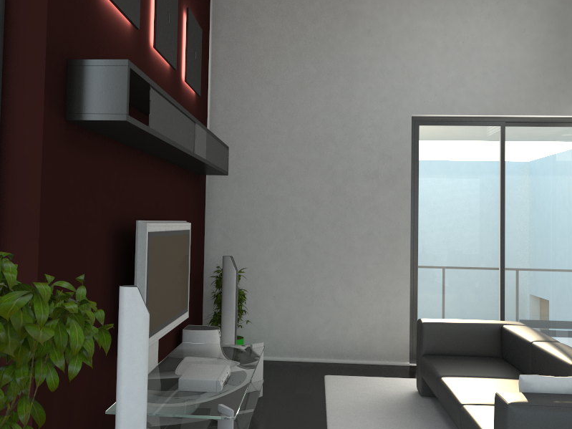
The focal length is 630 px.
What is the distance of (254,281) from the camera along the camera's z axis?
23.0 feet

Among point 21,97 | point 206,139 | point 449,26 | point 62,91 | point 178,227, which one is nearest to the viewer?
point 21,97

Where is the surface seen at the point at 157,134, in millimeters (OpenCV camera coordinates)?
(-744, -463, 3630)

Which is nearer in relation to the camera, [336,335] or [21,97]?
[21,97]

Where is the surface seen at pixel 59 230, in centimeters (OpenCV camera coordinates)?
(-109, 8, 301)

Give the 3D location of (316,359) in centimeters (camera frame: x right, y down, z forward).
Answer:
(32, 157, 694)

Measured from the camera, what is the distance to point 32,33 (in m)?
2.81

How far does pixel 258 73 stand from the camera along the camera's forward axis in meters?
7.03

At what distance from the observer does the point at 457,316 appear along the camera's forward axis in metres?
7.00

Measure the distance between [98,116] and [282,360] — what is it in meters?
4.50

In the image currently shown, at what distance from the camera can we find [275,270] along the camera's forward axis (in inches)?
275

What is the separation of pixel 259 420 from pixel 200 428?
0.78 m

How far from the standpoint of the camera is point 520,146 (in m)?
7.02

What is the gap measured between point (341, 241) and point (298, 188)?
750mm

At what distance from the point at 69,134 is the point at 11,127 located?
0.34 meters

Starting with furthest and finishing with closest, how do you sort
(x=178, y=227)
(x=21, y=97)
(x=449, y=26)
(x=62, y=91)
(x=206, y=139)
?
(x=449, y=26) > (x=206, y=139) > (x=178, y=227) > (x=62, y=91) > (x=21, y=97)

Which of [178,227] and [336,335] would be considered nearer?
[178,227]

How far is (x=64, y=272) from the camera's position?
3099mm

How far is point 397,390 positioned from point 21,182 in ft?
13.5

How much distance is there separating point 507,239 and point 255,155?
114 inches

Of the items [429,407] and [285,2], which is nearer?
[429,407]

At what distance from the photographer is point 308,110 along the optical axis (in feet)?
23.0

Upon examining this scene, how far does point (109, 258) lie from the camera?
12.4 feet
